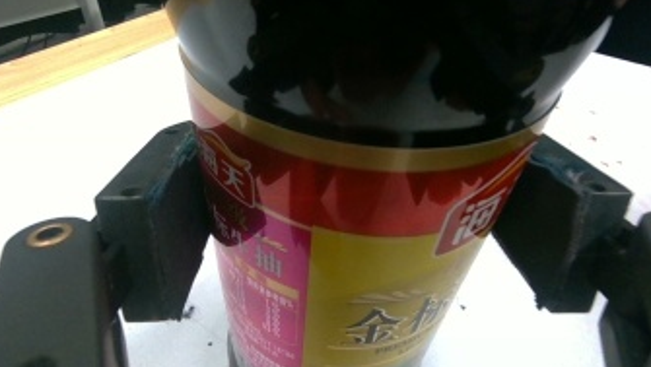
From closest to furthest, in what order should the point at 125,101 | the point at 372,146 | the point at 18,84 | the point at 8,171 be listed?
the point at 372,146
the point at 8,171
the point at 125,101
the point at 18,84

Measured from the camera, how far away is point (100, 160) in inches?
9.31

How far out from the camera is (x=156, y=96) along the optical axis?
0.29 meters

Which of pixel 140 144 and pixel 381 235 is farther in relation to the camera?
pixel 140 144

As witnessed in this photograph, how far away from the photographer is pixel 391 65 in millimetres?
54

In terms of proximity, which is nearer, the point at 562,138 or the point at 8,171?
the point at 8,171

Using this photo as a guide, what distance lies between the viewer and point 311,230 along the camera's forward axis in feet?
0.23

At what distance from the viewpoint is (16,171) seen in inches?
8.86

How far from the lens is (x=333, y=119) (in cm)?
6.1

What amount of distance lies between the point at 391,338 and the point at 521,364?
111 mm

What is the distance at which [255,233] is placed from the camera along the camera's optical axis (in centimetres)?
7.2

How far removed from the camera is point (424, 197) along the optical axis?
0.228 ft

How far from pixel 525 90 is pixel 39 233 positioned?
0.265 ft

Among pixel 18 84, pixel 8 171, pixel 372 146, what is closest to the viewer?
pixel 372 146

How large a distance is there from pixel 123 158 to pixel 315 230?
0.20 metres

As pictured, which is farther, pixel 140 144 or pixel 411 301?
pixel 140 144

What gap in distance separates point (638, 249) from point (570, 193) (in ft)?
0.04

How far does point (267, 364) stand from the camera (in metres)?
0.10

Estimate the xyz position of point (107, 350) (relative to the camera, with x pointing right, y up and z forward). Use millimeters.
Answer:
(-27, -21, 52)

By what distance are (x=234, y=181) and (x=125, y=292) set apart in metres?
0.03

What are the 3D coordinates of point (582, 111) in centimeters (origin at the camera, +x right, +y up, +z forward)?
(19.0, 5.3, 31.1)

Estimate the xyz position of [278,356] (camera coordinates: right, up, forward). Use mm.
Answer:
(-10, -37, 91)

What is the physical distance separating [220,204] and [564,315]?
172 millimetres
